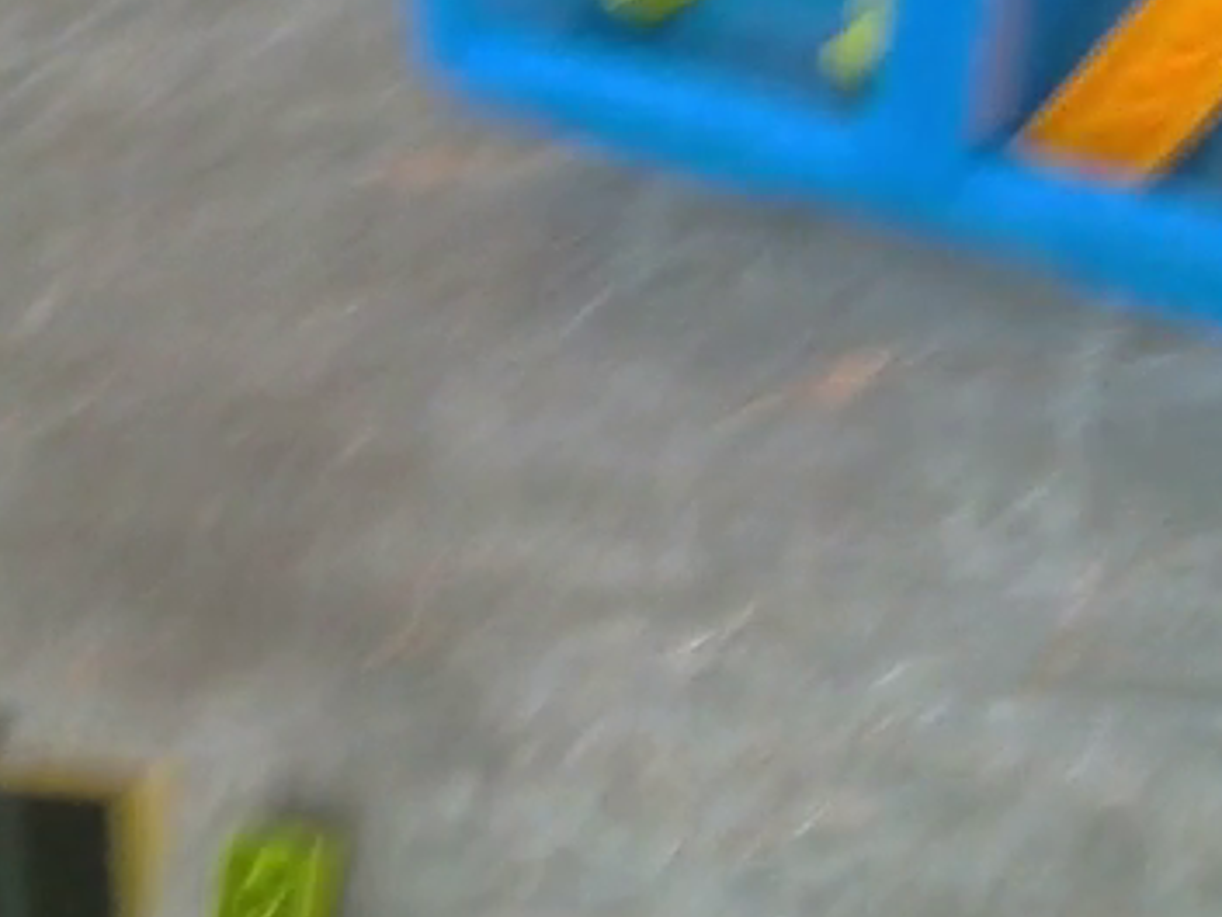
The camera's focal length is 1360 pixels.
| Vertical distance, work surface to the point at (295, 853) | 1.7 centimetres |
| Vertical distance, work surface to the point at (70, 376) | 0.0 centimetres |
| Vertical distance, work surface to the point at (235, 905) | 1.7 centimetres |
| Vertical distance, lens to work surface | 38.5 centimetres |
